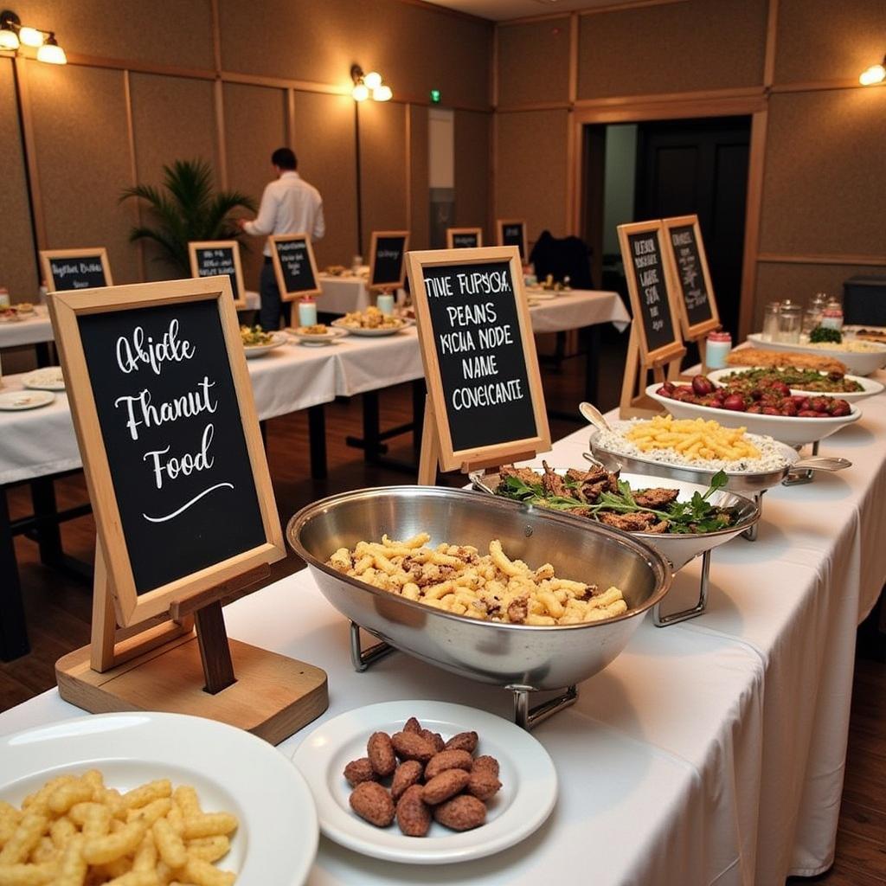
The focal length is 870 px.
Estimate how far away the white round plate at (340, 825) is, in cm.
80.5
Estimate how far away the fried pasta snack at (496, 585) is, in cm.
102.2
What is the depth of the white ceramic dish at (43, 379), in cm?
284.2
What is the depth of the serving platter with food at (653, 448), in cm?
149.3
